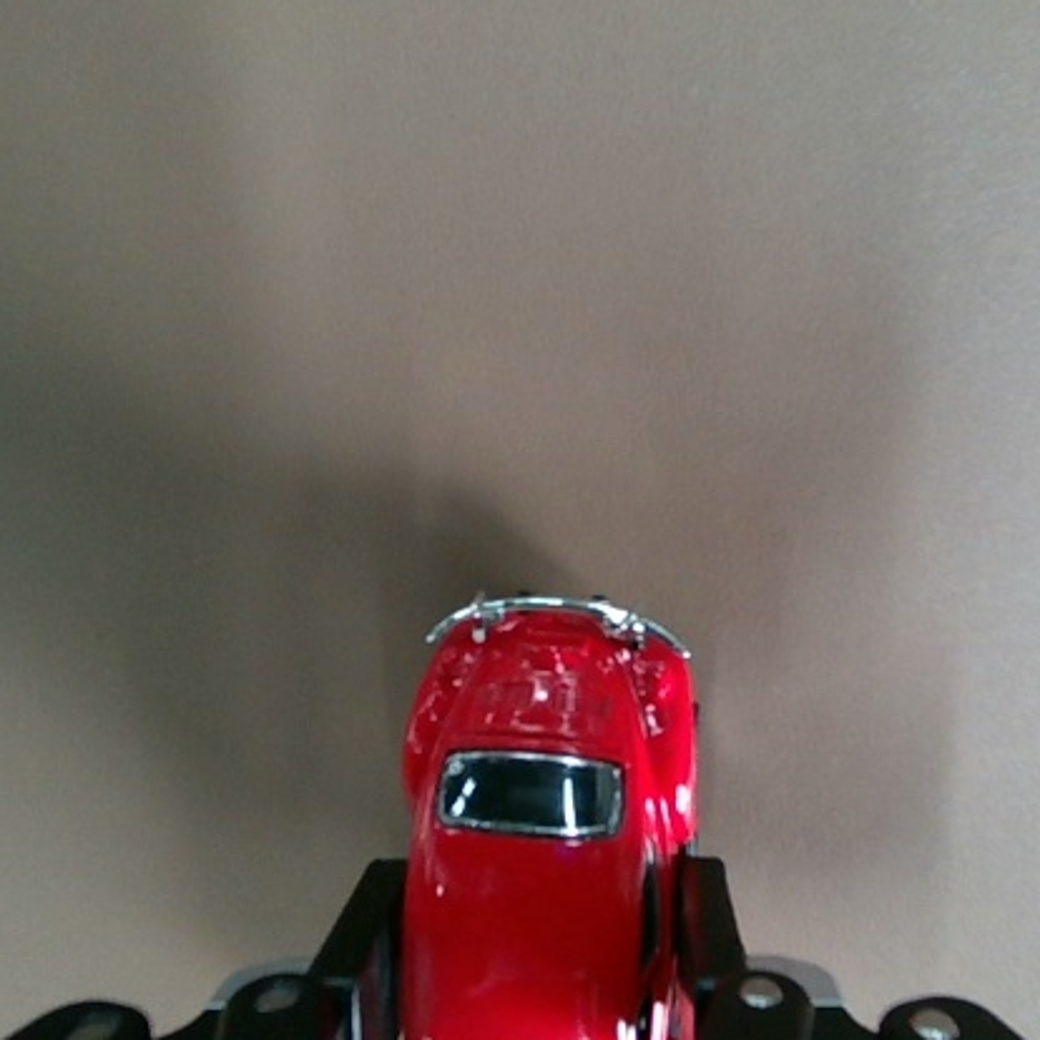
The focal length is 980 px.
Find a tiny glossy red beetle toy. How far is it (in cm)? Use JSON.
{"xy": [548, 1016], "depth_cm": 12.9}
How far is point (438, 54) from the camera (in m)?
0.150
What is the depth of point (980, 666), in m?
0.158
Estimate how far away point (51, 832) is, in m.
0.195
